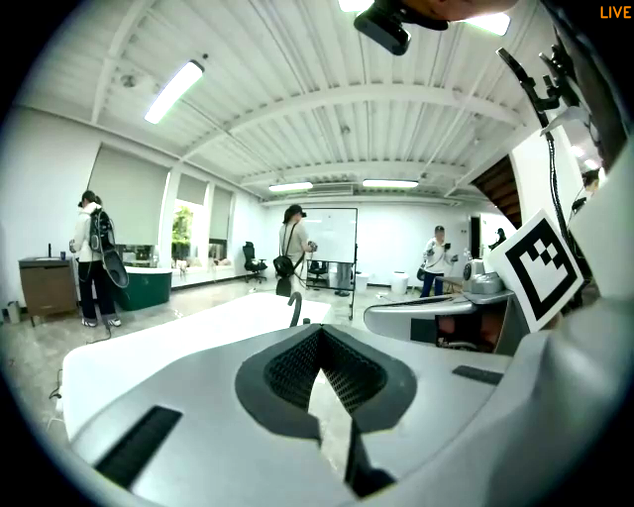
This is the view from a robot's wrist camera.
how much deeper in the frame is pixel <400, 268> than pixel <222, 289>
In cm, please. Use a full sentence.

The additional distance from the camera to pixel <400, 268>, beyond pixel <222, 289>, is 94 cm.

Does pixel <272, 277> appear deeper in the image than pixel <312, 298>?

Yes

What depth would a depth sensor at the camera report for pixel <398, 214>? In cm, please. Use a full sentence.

Pixel <398, 214> sits 391 cm from the camera.

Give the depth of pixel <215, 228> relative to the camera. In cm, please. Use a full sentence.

Pixel <215, 228> sits 338 cm from the camera.

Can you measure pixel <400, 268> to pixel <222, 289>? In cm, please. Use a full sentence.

From pixel <400, 268> to pixel <222, 289> it is 457 cm.

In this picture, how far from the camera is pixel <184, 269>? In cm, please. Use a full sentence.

The depth at pixel <184, 269> is 254 cm.

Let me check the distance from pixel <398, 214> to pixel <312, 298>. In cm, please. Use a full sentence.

The direct distance between pixel <398, 214> and pixel <312, 298> works out to 327 cm.

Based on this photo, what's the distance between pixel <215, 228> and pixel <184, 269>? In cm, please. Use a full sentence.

Measured in 3D, the distance from pixel <215, 228> to pixel <184, 269> is 131 cm.

